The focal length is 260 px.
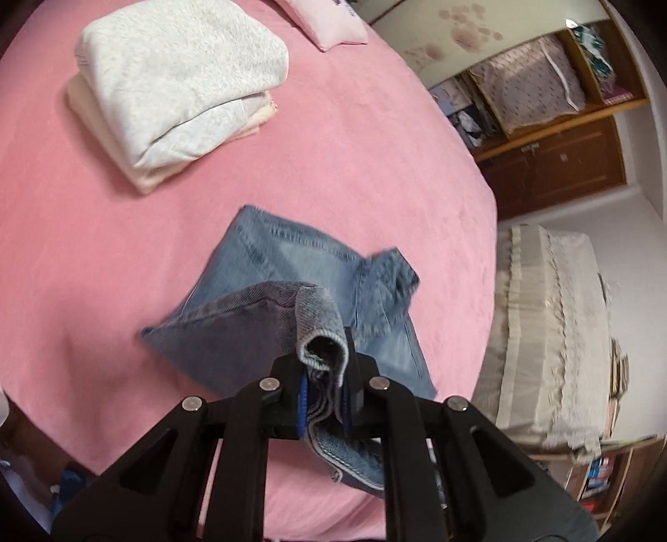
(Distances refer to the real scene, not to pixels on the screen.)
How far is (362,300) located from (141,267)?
37.1cm

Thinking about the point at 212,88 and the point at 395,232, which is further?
the point at 395,232

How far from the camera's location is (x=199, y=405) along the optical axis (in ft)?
0.220

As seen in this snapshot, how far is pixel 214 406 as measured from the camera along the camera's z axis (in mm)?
72

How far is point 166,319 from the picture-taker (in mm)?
283

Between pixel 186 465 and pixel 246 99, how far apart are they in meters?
0.409

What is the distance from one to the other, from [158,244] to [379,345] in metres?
0.421

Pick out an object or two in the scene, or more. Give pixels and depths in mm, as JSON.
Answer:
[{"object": "jeans", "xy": [292, 267], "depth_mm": 384}, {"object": "pink bed cover", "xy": [354, 166], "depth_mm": 569}]

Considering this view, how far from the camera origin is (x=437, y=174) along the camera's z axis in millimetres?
860

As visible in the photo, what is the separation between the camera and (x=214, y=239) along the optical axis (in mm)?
349

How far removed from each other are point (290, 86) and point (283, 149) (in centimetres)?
20.5

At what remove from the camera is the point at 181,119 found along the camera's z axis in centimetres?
22.8

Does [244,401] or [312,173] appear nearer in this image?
[244,401]

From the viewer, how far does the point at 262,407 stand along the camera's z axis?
70 mm

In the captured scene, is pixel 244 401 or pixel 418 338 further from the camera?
pixel 418 338

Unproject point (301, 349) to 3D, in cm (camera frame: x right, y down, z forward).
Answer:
(-1.0, 2.8, 8.9)

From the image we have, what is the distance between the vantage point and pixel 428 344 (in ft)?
2.074

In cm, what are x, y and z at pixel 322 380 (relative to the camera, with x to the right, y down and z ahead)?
(-0.3, 4.3, 9.4)
